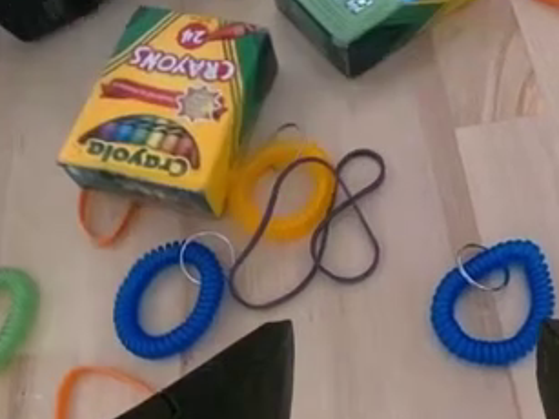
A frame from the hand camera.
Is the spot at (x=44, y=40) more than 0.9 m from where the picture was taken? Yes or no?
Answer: No
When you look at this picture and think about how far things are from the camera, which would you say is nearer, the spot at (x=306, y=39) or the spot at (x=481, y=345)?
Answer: spot at (x=481, y=345)
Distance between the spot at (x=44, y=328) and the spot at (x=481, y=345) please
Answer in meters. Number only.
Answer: 0.197
